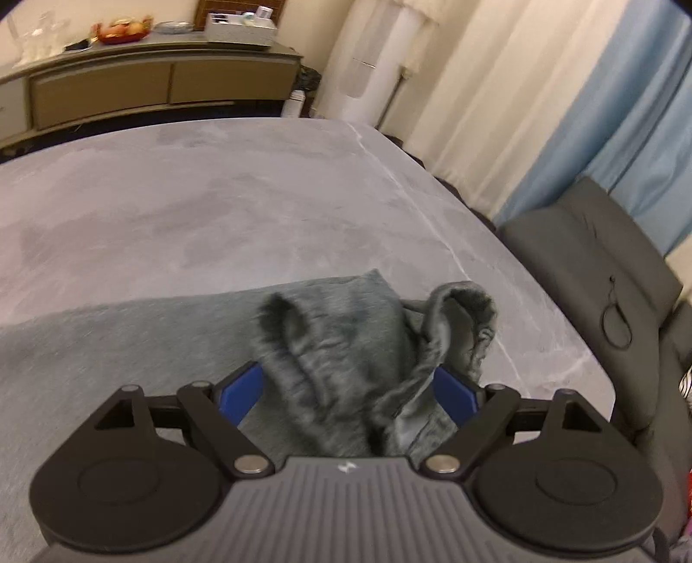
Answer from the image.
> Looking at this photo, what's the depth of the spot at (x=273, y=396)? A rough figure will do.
~20 cm
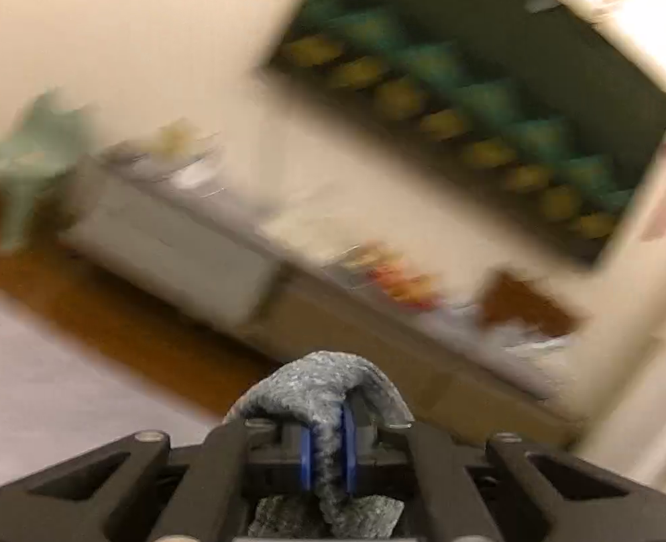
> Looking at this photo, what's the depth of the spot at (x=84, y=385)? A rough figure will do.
~46 cm
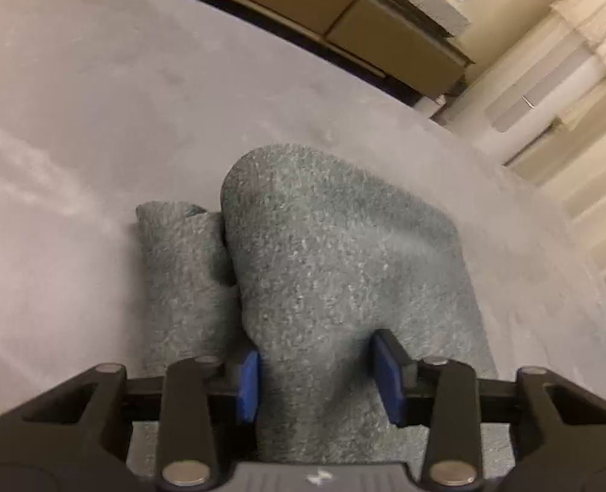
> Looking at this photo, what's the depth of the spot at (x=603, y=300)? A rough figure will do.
~53 cm
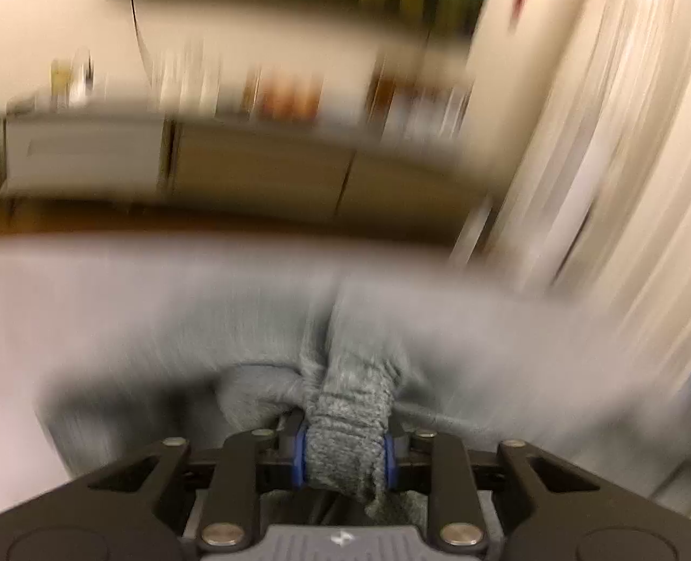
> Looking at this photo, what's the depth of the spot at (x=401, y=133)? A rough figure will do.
~157 cm
